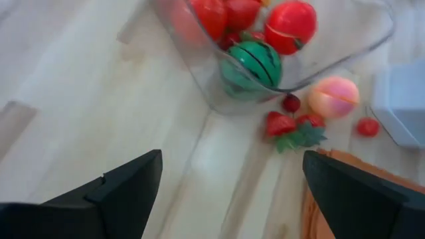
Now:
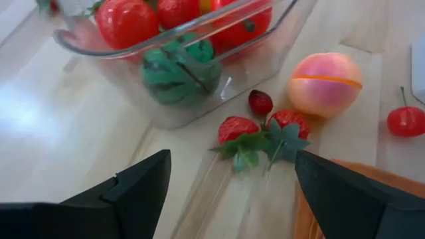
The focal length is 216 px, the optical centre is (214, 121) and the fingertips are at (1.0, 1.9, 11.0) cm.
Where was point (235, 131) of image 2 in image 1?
[286, 126]
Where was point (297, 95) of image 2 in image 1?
[320, 104]
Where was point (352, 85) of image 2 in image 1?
[353, 104]
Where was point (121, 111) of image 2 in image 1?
[185, 92]
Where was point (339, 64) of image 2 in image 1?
[350, 89]
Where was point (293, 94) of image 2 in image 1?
[314, 102]
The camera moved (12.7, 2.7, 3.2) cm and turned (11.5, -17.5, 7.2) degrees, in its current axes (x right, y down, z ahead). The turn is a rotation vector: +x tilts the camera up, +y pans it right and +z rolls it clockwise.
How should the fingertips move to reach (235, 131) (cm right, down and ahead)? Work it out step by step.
In image 1: (286, 126)
Lens distortion: small
Corrected for the turn = (286, 126) rotated by (-11.5, 17.5, -7.2) degrees = (377, 159)
Disparity in x = 377 - 235 = 142 px
Pixels from centre = 377 - 214 = 163 px
Depth = (focal length * move right - pixels from centre * move ahead) / disparity = (216 * 12.7 - 163 * 3.2) / 142 = (2743.2 - 521.6) / 142 = 2221.6 / 142 = 15.6 cm
Right of the camera = (x - centre x) * depth / focal length = (235 - 214) * 15.6 / 216 = 1.5 cm
Down from the camera = (y - centre y) * depth / focal length = (131 - 121) * 15.6 / 216 = 0.7 cm
Offset = (right, down, depth) - fingertips = (1.5, 0.7, 15.6) - (1.0, 1.9, 11.0) = (0.5, -1.2, 4.6) cm
Would the fingertips close on that exact spot? no
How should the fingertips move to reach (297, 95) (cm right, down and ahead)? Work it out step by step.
In image 1: (320, 104)
Lens distortion: small
Corrected for the turn = (320, 104) rotated by (-11.5, 17.5, -7.2) degrees = (418, 128)
Disparity in x = 418 - 297 = 121 px
Pixels from centre = 418 - 214 = 204 px
Depth = (focal length * move right - pixels from centre * move ahead) / disparity = (216 * 12.7 - 204 * 3.2) / 121 = (2743.2 - 652.8) / 121 = 2090.4 / 121 = 17.3 cm
Right of the camera = (x - centre x) * depth / focal length = (297 - 214) * 17.3 / 216 = 6.6 cm
Down from the camera = (y - centre y) * depth / focal length = (95 - 121) * 17.3 / 216 = -2.1 cm
Offset = (right, down, depth) - fingertips = (6.6, -2.1, 17.3) - (1.0, 1.9, 11.0) = (5.6, -4.0, 6.3) cm
Would the fingertips close on that exact spot? no
